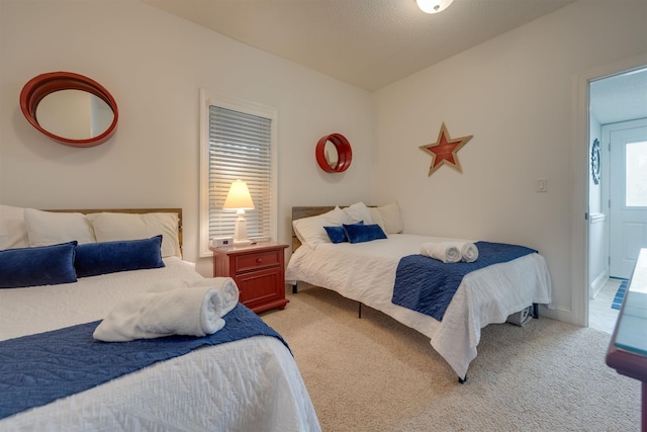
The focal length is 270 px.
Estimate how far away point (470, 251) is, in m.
1.905
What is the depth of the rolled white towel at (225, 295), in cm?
109.3
